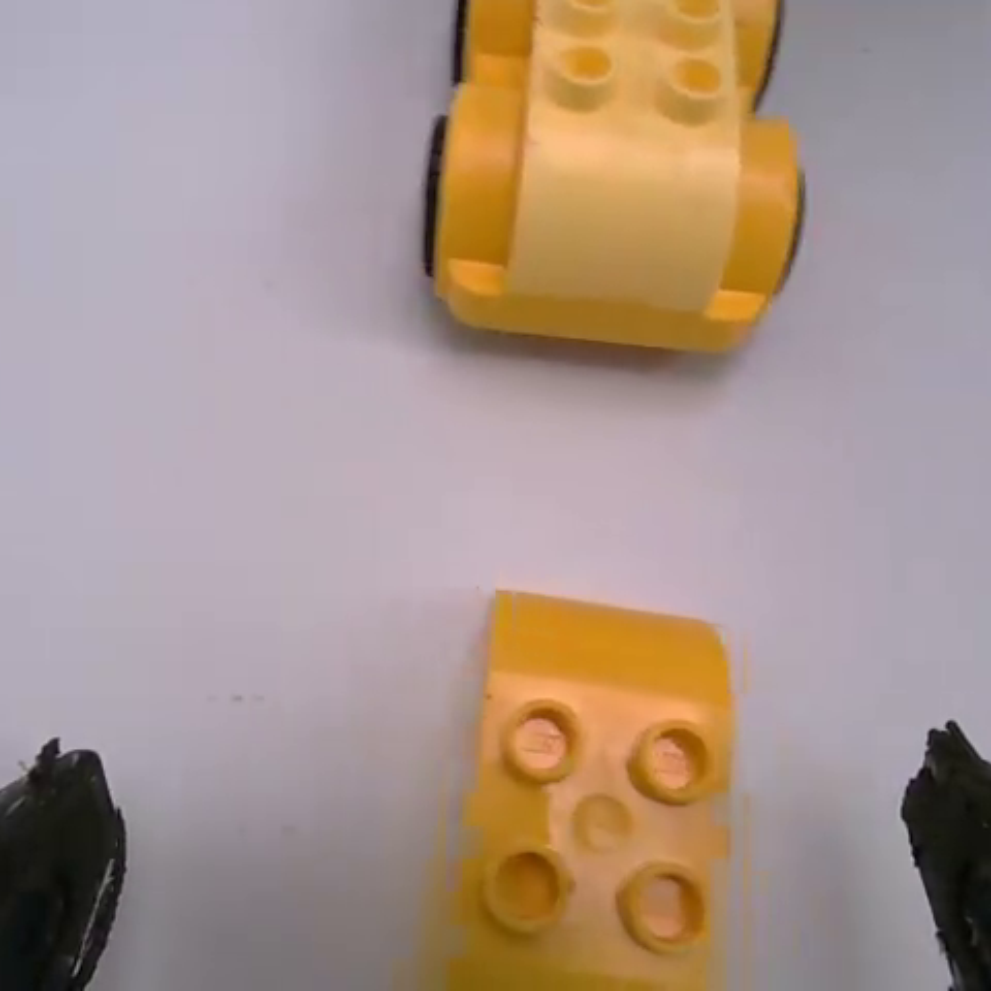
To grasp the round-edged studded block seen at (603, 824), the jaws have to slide right.
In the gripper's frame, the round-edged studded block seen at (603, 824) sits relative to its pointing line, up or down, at 0.2 cm down.
